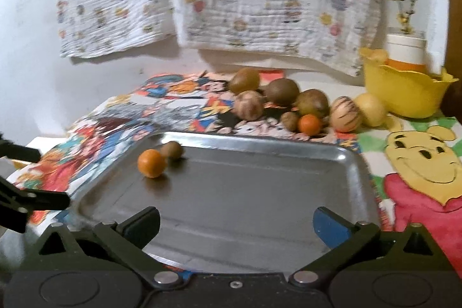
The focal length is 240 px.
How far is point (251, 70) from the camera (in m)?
0.467
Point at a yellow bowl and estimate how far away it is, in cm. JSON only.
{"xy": [406, 94], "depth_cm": 32.1}
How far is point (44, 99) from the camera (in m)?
0.815
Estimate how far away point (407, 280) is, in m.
0.045
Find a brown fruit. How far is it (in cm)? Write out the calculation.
Position in the image: (172, 150)
Opposite edges: (165, 143), (179, 158)
Size in the image = sqrt((179 - 165)**2 + (158 - 143)**2) = 21 px
True size ~ 2.7 cm
Distance from the camera = focal length * true size / size in the image = 240 * 2.7 / 21 = 30.9 cm
